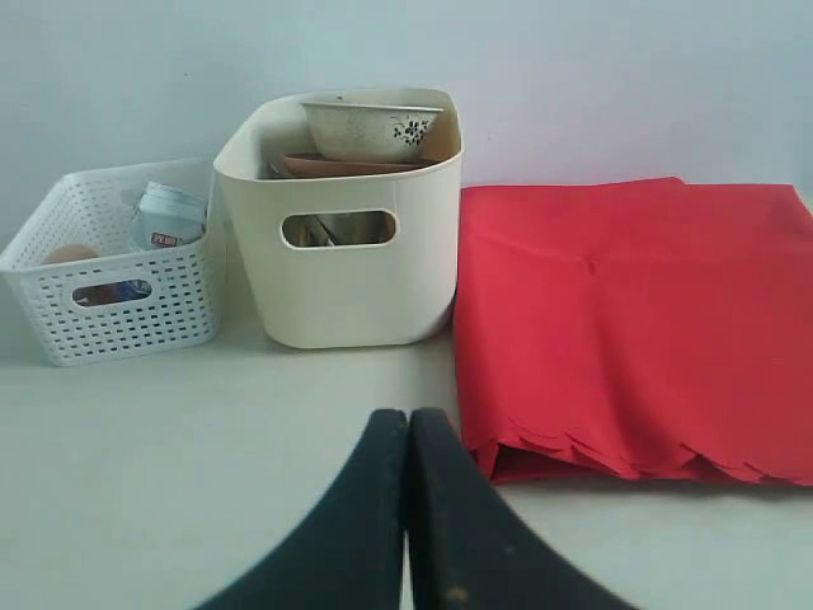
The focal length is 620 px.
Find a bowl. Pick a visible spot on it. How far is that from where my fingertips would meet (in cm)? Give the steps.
Where the fingertips would meet: pixel (411, 456), depth ≈ 12.0 cm
Bowl: pixel (348, 132), depth ≈ 51.6 cm
Ahead = object depth − fingertip depth = 51.6 − 12.0 = 39.6 cm
Right of the fingertips ≈ -4.7 cm
Down from the fingertips ≈ -15.5 cm
Total distance = √(ahead² + right² + down²) = √(39.6² + (-4.7)² + (-15.5)²) = 42.8 cm
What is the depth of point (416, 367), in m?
0.46
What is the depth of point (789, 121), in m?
0.65
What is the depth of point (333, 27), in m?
0.61
